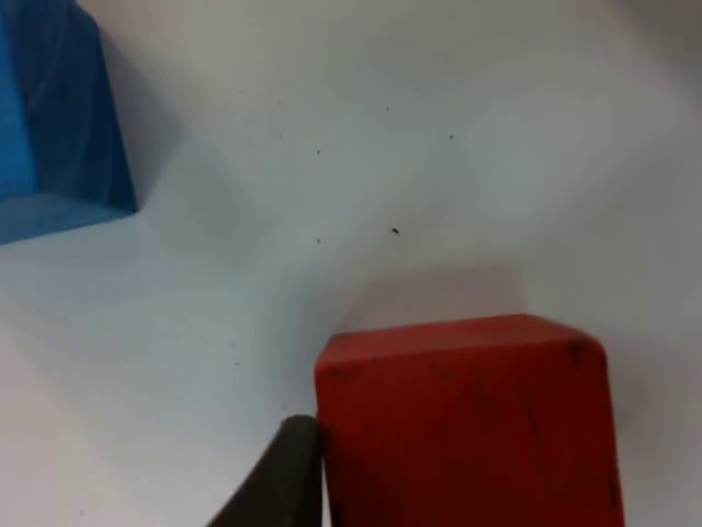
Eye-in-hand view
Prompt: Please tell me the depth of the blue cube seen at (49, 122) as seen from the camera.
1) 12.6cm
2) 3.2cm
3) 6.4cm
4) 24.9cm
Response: 1)

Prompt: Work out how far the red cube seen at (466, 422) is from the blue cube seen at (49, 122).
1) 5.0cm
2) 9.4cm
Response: 2)

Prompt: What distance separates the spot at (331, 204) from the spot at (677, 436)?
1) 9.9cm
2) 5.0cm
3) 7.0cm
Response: 1)

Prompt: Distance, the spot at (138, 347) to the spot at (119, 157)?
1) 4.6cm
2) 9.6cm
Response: 1)

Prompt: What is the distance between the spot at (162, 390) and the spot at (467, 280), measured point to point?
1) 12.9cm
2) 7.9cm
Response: 2)

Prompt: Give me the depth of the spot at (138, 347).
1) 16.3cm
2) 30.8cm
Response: 1)

